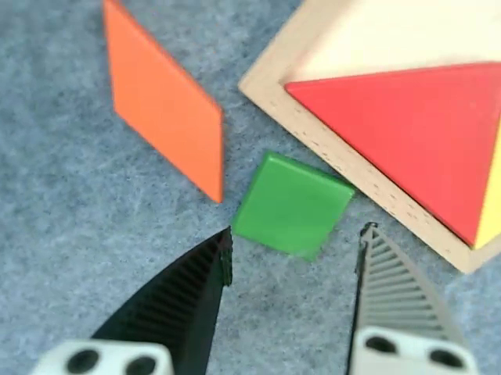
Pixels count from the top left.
Prompt: If someone pokes the right side of the orange parallelogram from the camera's perspective, does it slide farther or closer with respect to the green square?
Response: Farther.

Prompt: Starting at the green square in the picture, which horizontal direction leads away from the orange parallelogram, left or right?
Response: Right.

Prompt: Rejecting the object shown higher in the frame, which of the orange parallelogram or the green square would be chosen?
Response: The green square.

